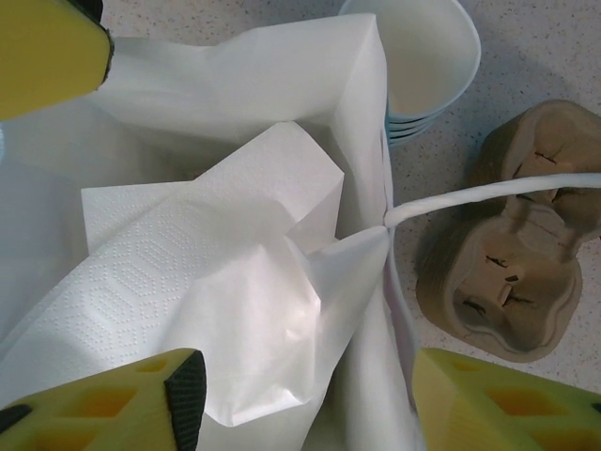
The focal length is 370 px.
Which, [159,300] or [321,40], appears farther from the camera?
[159,300]

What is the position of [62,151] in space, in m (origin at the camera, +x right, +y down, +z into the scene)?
(-0.092, -0.030, 0.140)

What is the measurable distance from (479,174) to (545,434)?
0.312 meters

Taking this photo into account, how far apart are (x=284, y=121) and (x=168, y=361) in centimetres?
11.9

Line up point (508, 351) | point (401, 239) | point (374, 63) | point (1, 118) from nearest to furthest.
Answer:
point (1, 118)
point (374, 63)
point (508, 351)
point (401, 239)

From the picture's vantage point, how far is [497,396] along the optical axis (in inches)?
2.68

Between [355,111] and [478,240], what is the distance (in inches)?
7.93

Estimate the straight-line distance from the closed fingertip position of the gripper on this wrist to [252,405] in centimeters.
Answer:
6.6

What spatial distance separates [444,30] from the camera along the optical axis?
0.743 feet

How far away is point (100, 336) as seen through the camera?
5.53 inches

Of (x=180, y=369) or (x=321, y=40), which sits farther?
(x=321, y=40)

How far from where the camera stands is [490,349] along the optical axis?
286 mm

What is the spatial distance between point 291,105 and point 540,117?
0.249 m

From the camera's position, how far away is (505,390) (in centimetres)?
6.8

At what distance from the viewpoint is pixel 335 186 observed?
0.163 m

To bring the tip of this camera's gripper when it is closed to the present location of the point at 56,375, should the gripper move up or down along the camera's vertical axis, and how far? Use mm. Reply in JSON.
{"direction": "down", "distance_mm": 20}

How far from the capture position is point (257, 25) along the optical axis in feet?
1.271

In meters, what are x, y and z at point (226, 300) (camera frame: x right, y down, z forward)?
(-0.030, 0.028, 0.148)

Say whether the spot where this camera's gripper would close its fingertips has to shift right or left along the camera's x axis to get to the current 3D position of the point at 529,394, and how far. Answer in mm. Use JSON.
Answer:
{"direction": "right", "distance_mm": 41}

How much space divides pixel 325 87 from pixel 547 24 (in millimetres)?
418

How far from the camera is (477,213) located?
0.331 metres

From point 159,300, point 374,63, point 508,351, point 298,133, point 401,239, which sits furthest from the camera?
point 401,239

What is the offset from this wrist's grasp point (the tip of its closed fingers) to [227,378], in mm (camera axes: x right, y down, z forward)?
(-31, 25, 53)

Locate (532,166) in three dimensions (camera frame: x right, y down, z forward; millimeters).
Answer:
(213, -58, 335)

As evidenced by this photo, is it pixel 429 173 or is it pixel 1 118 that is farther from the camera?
pixel 429 173

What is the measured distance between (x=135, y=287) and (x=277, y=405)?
0.072 metres

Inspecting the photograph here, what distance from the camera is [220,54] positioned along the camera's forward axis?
12.2 centimetres
